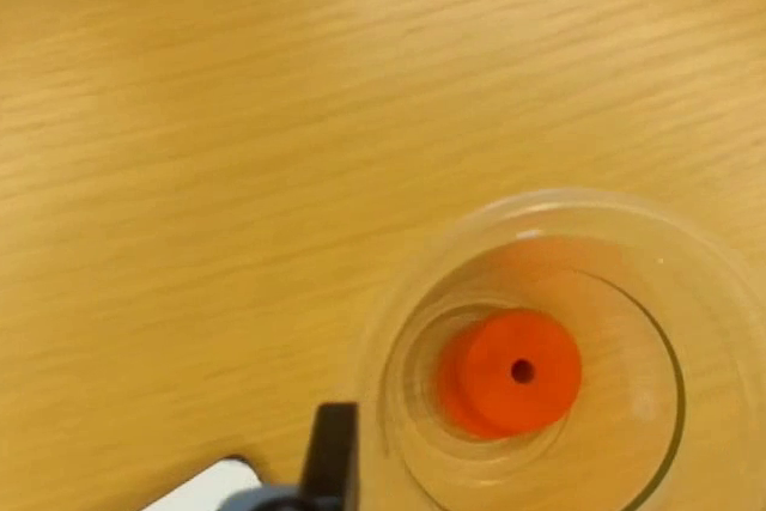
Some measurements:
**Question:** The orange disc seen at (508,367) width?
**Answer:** Something like 4.5 cm.

